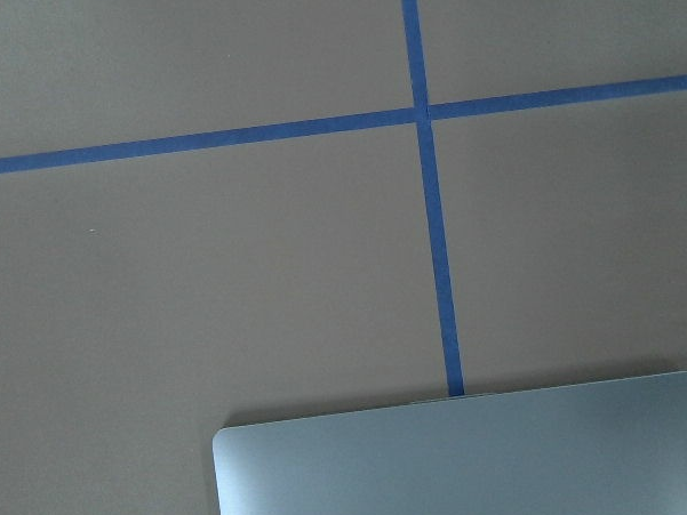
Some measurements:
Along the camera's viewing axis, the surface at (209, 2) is 0.345 m out.
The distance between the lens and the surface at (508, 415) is 0.329 m.
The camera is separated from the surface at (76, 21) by 0.346 m.
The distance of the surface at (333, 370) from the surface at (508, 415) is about 0.112 m.
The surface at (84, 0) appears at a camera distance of 0.346 m.
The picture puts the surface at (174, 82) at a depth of 0.344 m.
